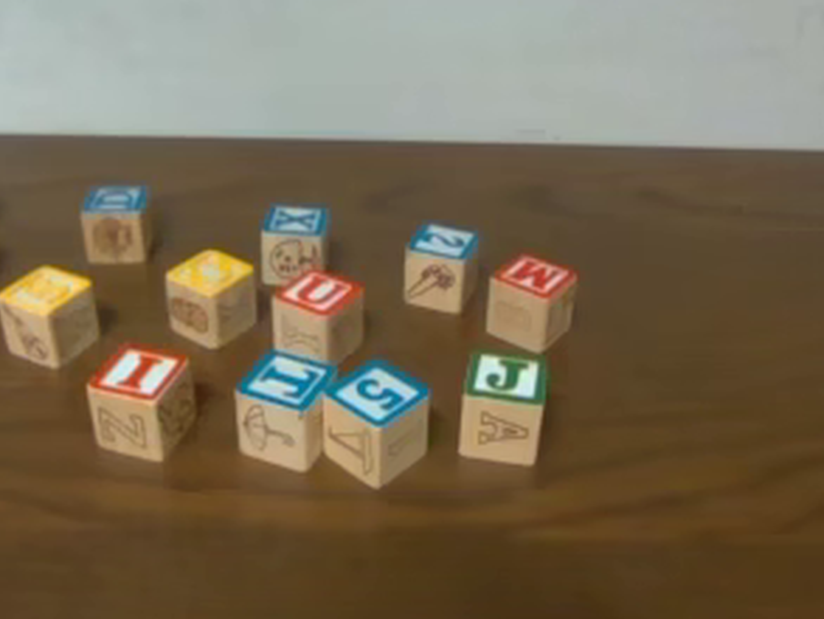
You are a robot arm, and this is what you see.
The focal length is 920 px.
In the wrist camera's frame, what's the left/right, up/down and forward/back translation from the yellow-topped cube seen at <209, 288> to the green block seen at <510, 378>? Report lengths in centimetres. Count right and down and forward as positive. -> (12.4, 3.3, -5.4)
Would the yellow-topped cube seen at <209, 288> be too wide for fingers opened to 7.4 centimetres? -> no
